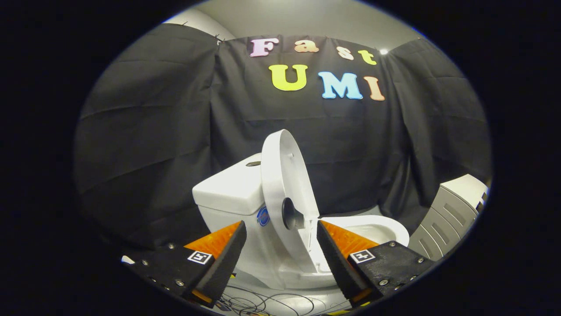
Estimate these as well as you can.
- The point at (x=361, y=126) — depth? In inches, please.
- Maybe 39.0 in.
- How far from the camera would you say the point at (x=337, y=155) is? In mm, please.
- Maybe 1023 mm.
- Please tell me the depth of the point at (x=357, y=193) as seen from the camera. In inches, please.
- Depth: 43.4 in.
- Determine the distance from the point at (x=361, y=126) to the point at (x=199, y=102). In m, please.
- ~1.242 m
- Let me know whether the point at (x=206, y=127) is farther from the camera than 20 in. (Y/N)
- Y
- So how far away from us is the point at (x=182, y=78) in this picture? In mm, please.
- 621 mm.
